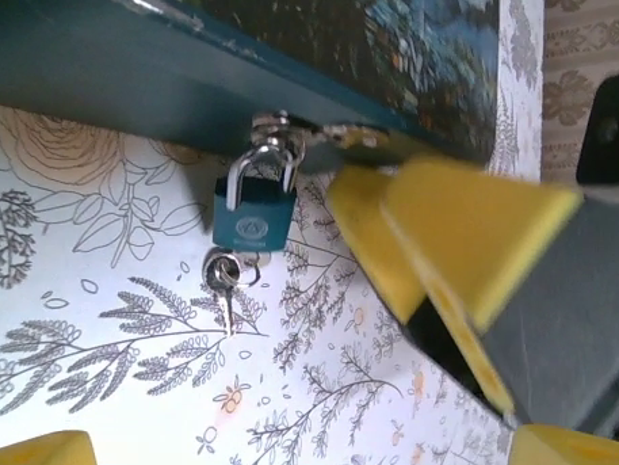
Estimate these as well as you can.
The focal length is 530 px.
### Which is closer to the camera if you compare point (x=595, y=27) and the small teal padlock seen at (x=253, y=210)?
For point (x=595, y=27) versus the small teal padlock seen at (x=253, y=210), closer to the camera is the small teal padlock seen at (x=253, y=210).

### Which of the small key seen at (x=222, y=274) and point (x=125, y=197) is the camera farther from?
Between the small key seen at (x=222, y=274) and point (x=125, y=197), the one lying at greater depth is the small key seen at (x=222, y=274).

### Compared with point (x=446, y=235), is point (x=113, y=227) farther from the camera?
yes

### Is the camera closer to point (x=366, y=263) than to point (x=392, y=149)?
no

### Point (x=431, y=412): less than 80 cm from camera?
yes

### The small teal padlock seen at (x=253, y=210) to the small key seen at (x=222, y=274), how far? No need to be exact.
The direct distance between the small teal padlock seen at (x=253, y=210) and the small key seen at (x=222, y=274) works out to 3 cm.

